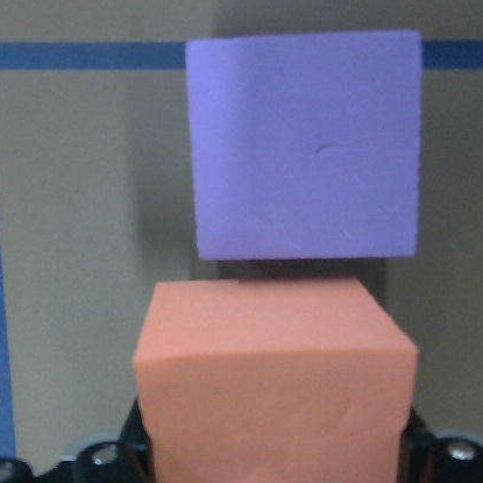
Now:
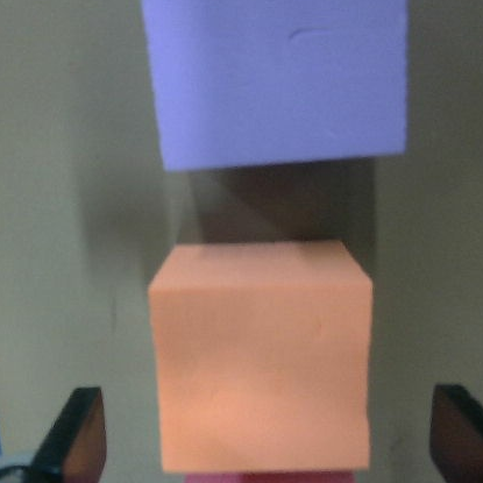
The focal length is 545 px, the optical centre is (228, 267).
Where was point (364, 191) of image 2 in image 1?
[377, 270]
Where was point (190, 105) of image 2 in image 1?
[227, 206]
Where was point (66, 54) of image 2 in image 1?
[112, 132]
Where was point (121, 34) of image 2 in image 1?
[163, 117]
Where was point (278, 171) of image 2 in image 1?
hidden
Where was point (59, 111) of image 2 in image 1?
[101, 181]
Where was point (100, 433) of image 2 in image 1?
on the gripper
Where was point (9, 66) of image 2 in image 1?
[59, 140]
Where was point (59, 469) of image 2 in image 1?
on the gripper
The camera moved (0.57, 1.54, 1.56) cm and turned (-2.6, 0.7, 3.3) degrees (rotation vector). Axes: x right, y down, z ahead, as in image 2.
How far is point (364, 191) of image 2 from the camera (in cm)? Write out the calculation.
Match in image 1: (377, 270)
Lens distortion: small
Without the rotation = (377, 270) rotated by (2.6, -0.7, -3.3) degrees = (369, 237)
Parallax in y = 237 - 191 = 46 px
Pixels from centre = 237 - 267 = -30 px
Depth = (focal length * move down - pixels from centre * move ahead) / parallax = (545 * 1.54 - (-30) * 1.56) / 46 = (839.3 - (-46.8)) / 46 = 886.1 / 46 = 19.3 cm
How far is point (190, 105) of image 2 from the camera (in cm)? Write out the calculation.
Match in image 1: (227, 206)
Lens distortion: small
Without the rotation = (227, 206) rotated by (2.6, -0.7, -3.3) degrees = (216, 181)
Parallax in y = 181 - 105 = 76 px
Pixels from centre = 181 - 267 = -86 px
Depth = (focal length * move down - pixels from centre * move ahead) / parallax = (545 * 1.54 - (-86) * 1.56) / 76 = (839.3 - (-134.16)) / 76 = 973.46 / 76 = 12.8 cm
